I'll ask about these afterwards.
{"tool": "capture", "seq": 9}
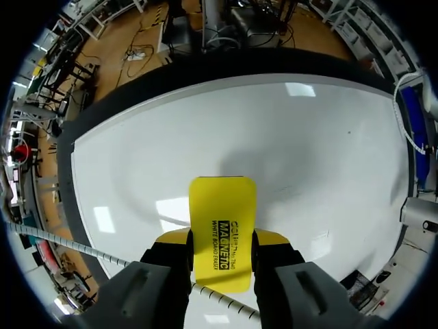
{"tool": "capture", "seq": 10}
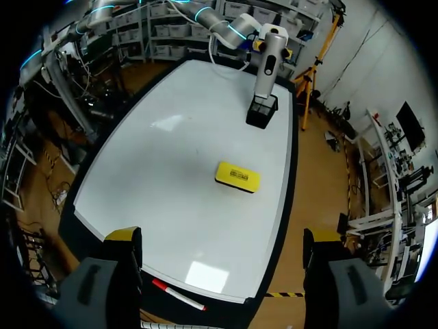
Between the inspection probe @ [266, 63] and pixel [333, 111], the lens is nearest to the inspection probe @ [266, 63].
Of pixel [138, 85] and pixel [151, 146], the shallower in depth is pixel [151, 146].
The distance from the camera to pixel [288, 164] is 16.5 inches.
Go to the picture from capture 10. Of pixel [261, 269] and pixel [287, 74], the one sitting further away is pixel [287, 74].
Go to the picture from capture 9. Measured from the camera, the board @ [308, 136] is 6.3 inches away.
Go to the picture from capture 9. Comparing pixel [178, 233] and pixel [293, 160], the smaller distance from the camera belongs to pixel [178, 233].
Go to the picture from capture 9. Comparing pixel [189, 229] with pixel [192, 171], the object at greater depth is pixel [192, 171].
